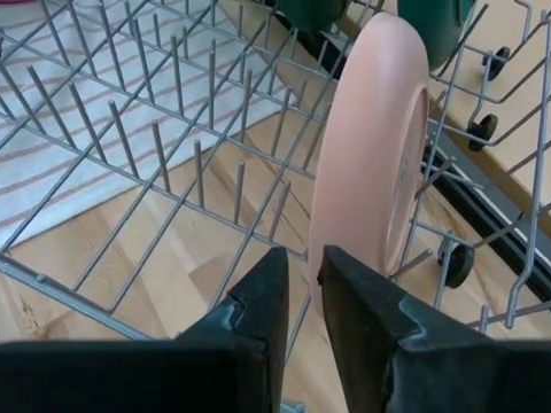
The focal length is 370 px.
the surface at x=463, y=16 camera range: 344 mm
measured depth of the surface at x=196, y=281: 339 mm
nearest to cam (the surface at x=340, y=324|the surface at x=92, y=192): The surface at x=340, y=324
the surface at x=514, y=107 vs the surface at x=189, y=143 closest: The surface at x=189, y=143
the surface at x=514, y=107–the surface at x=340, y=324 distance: 524 mm
